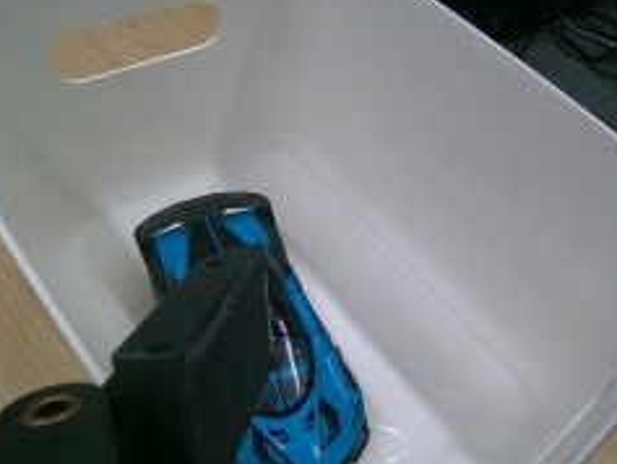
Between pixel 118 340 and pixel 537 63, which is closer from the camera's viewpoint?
pixel 118 340

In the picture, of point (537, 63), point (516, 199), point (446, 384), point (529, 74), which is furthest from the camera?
point (537, 63)

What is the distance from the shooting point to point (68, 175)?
30.2cm

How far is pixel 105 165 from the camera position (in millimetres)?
315

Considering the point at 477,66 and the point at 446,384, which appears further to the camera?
the point at 446,384

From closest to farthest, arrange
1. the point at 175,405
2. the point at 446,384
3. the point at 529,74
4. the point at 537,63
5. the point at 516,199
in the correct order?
the point at 175,405, the point at 529,74, the point at 516,199, the point at 446,384, the point at 537,63

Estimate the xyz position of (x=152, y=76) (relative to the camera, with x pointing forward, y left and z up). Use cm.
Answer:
(29.6, 7.5, 7.7)

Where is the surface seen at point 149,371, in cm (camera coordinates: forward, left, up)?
(6.6, 1.7, -1.5)

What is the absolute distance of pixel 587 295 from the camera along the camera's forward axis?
0.23m

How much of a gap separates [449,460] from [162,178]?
219 millimetres

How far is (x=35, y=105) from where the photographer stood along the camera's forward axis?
268 millimetres

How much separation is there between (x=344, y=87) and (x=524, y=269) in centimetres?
13.5

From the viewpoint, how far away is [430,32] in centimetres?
24.5

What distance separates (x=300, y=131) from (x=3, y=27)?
0.514 feet

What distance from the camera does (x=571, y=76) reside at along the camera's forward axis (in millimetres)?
1571

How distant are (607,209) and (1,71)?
0.25 metres

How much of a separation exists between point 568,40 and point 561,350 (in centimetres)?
174.0

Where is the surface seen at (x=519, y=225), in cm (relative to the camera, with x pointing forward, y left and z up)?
(24.9, -9.7, 0.3)

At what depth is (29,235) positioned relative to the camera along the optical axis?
0.28 metres

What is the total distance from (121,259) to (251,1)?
152 millimetres

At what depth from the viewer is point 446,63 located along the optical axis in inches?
9.65

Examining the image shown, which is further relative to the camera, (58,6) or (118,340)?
(118,340)

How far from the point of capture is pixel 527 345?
0.897 ft
